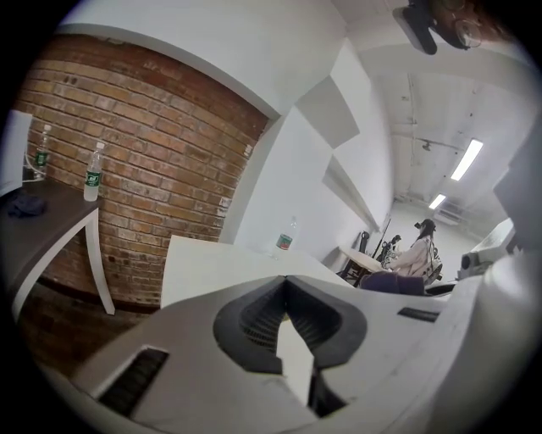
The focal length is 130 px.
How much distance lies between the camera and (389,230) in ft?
12.46

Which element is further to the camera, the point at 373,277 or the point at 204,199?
the point at 204,199

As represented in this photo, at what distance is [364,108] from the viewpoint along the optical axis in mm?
990

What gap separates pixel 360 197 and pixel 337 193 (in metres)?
0.50

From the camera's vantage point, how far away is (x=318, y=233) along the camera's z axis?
1.41 meters

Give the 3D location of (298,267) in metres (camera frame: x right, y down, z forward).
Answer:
(0.110, 0.267, 0.610)

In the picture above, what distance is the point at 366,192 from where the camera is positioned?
5.195 feet

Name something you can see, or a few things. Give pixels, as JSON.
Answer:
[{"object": "brick wall", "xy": [152, 162]}]

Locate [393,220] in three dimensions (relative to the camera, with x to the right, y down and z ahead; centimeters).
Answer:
(434.5, 24.4, 378.6)

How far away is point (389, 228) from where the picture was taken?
3.83 m

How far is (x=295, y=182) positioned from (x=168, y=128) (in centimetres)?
65.2

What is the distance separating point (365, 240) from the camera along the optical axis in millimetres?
2860

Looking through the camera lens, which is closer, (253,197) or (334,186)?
(253,197)

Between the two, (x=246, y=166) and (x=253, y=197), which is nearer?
(x=253, y=197)

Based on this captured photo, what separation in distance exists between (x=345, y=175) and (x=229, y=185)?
1048 millimetres

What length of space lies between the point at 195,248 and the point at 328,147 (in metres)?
0.87

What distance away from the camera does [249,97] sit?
45.4 cm

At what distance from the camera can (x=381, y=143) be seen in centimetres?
157.7
